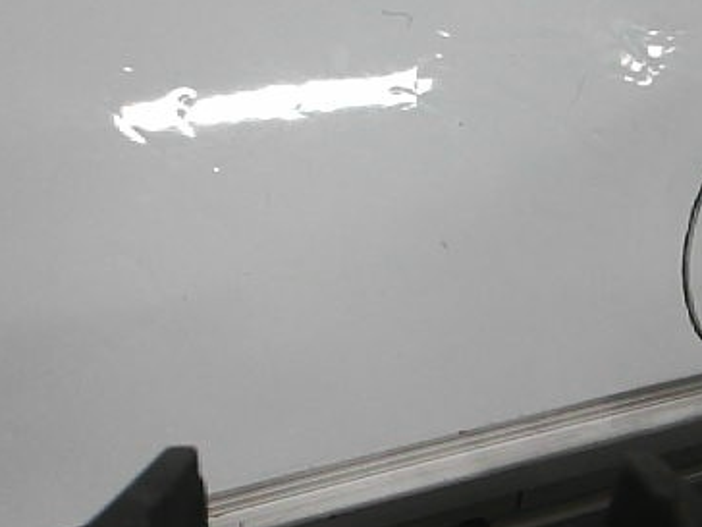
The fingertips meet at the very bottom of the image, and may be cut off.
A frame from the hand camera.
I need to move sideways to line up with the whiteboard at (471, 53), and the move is 2.5 centimeters to the right.
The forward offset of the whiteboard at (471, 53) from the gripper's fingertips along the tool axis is 25.9 centimeters.
